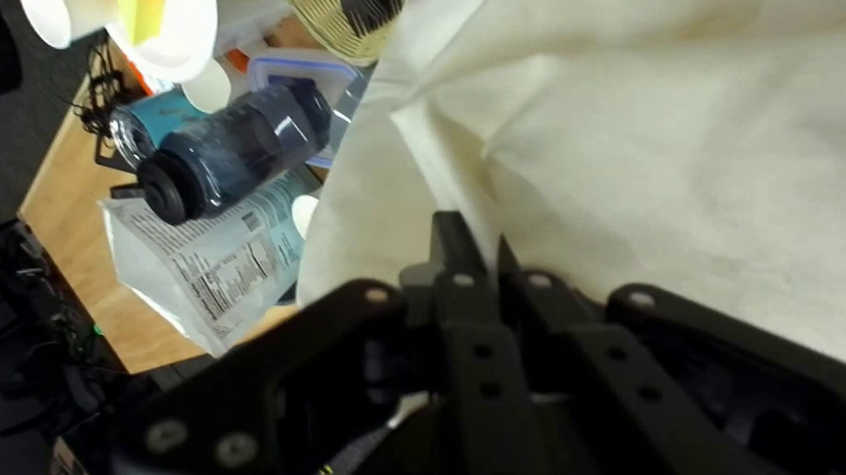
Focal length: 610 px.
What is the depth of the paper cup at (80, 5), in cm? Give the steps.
True span ≈ 9.0 cm
Edge pixels: (23, 6), (117, 5)
Span in the image = √((117 - 23)² + (6 - 5)²) = 94 px
Depth = focal length × true span / span in the image = 610 × 9.0 / 94 = 58.4 cm
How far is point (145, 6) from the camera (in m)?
0.599
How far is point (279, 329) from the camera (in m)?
0.107
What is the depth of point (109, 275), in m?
1.675
